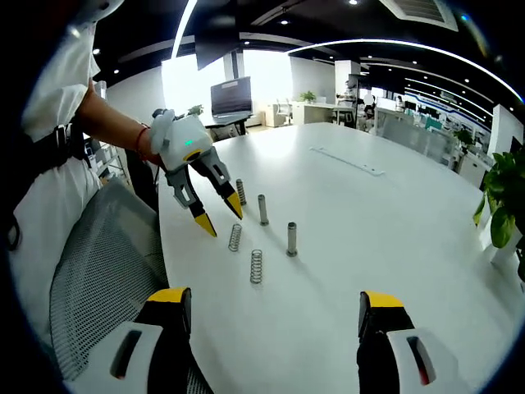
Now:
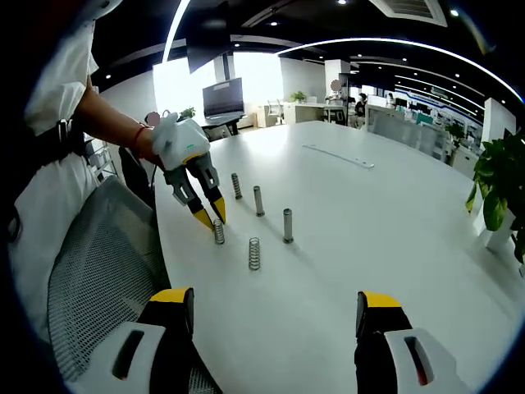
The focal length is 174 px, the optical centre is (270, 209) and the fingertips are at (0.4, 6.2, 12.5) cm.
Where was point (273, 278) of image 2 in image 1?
[276, 290]
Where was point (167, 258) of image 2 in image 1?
[167, 260]
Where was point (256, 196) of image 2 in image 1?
[260, 205]
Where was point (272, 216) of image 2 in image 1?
[276, 226]
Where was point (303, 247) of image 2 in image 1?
[306, 260]
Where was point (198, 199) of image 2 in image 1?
[199, 202]
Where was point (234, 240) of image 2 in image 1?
[236, 248]
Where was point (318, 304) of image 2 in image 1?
[318, 318]
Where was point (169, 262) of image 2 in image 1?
[169, 264]
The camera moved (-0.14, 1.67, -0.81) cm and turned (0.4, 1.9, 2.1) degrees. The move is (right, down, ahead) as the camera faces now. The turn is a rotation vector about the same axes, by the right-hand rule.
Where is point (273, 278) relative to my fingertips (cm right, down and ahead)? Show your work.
Match in image 1: (276, 290)
Lens distortion: too large to triangulate
Estimated depth ~ 21.8 cm
Right of the camera ~ 0.5 cm
Down from the camera ~ 9.1 cm
Offset = (right, down, depth) - fingertips = (0.5, 9.1, 21.8) - (0.4, 6.2, 12.5) = (0.1, 2.9, 9.3) cm
Between the fingers? no
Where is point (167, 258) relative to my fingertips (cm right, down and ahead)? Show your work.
Match in image 1: (167, 260)
Lens distortion: too large to triangulate
Estimated depth ~ 24.9 cm
Right of the camera ~ -17.2 cm
Down from the camera ~ 8.3 cm
Offset = (right, down, depth) - fingertips = (-17.2, 8.3, 24.9) - (0.4, 6.2, 12.5) = (-17.6, 2.1, 12.4) cm
Between the fingers? no
